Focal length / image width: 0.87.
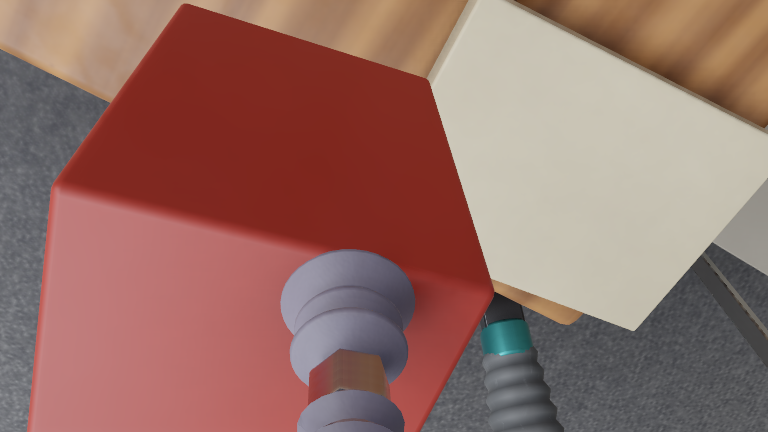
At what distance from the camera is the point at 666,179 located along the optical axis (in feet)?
1.346

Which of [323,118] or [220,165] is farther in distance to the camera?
[323,118]

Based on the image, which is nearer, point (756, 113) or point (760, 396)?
point (756, 113)

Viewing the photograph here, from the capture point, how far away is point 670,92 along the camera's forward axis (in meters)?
0.380

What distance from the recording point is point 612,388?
163.7cm

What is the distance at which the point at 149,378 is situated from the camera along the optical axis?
5.18 inches

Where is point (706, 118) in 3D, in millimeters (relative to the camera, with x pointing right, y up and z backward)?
(188, 57, -390)

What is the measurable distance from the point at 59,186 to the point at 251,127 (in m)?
0.047

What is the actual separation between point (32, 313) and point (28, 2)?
4.053 feet

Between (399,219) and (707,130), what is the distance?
1.062 feet

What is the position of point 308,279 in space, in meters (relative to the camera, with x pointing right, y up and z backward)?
(-0.013, -0.011, -0.118)

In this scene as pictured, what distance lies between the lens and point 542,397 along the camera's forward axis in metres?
0.772

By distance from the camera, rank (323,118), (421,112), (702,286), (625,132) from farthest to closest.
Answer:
(702,286) → (625,132) → (421,112) → (323,118)

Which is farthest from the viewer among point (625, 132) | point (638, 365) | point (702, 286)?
point (638, 365)

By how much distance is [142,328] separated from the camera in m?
0.125

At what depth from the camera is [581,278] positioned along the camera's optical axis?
0.448 m

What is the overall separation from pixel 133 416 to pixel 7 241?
1.359 m

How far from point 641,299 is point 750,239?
0.773m

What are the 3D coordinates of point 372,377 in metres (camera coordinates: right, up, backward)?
(-0.002, -0.025, -0.102)

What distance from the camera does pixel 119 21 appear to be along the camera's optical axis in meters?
0.358

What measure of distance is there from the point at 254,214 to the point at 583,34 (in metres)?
0.309

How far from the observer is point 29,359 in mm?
1475
